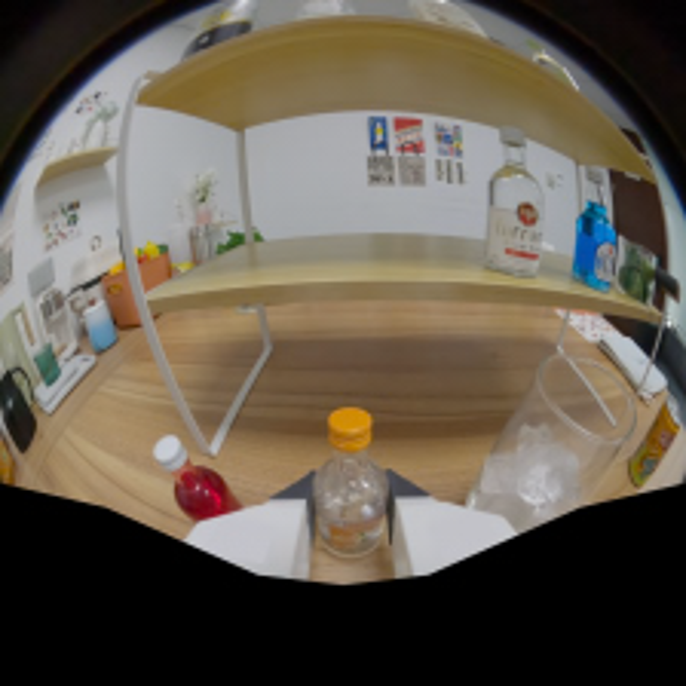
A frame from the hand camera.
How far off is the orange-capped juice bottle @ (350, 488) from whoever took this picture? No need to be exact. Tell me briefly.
From the viewpoint of this photo, the orange-capped juice bottle @ (350, 488) is 4in away.
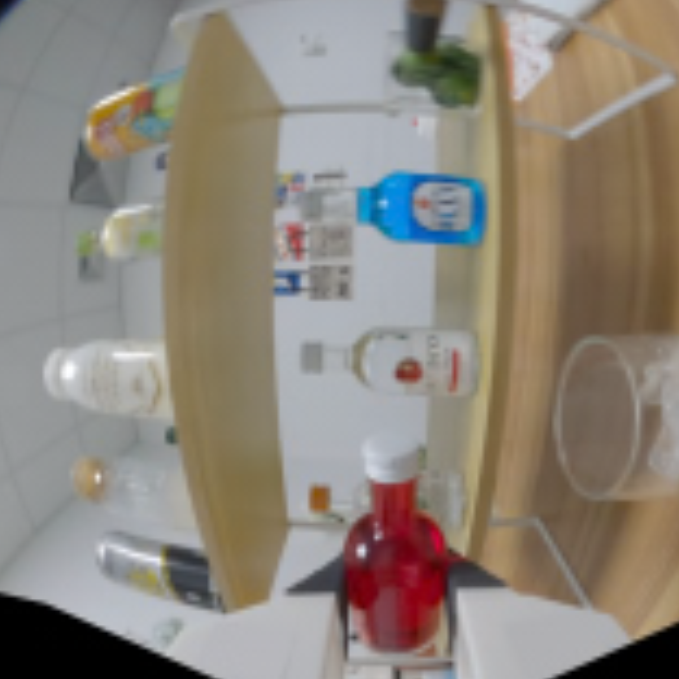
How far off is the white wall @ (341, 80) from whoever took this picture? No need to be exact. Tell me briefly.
From the viewpoint of this photo, the white wall @ (341, 80) is 72in away.
